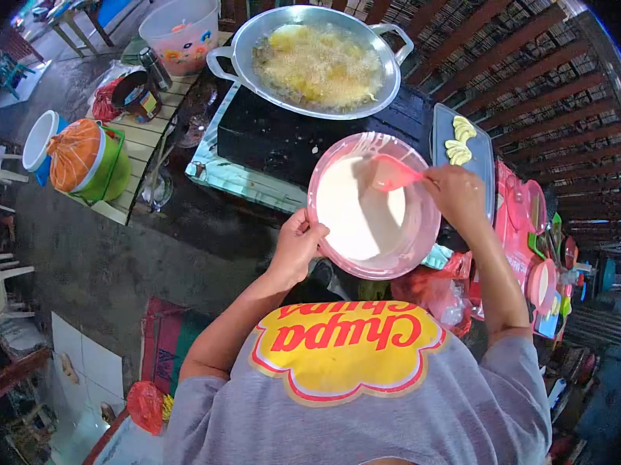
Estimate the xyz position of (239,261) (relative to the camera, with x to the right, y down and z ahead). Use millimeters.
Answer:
(-372, 149, 1213)

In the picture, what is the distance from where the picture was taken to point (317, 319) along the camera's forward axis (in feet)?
0.825

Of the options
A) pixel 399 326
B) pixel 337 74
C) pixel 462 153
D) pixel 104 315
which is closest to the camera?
pixel 399 326

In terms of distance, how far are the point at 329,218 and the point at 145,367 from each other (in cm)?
148.7

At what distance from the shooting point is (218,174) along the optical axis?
0.503m

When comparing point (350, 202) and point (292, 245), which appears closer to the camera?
point (292, 245)

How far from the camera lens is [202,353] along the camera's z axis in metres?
0.282

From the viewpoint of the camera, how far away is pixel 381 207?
44.5cm

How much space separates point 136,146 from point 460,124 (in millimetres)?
1015

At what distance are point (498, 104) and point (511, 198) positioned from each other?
0.731m

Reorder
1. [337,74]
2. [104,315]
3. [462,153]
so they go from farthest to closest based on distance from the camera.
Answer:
1. [104,315]
2. [462,153]
3. [337,74]

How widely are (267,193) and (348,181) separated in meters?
0.191

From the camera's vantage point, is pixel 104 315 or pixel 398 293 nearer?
pixel 398 293

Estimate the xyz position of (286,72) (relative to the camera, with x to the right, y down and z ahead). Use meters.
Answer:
(-0.042, -0.300, 0.371)

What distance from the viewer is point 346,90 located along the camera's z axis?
1.276ft

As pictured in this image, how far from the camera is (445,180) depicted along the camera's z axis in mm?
286

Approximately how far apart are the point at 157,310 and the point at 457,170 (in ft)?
4.640

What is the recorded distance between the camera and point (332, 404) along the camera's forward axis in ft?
0.508

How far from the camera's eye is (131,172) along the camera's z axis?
65.4 centimetres

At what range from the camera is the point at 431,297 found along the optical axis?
0.660 meters

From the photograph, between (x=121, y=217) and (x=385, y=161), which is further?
(x=121, y=217)

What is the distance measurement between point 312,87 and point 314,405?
462mm

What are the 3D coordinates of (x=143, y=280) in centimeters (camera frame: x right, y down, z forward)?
(-91.6, 25.5, 105.4)
